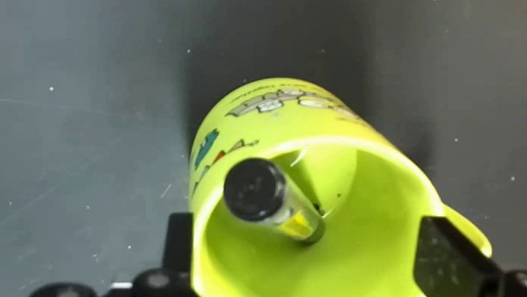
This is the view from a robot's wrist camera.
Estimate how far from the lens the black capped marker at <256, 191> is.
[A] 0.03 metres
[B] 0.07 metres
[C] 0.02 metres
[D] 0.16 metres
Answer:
[D] 0.16 metres
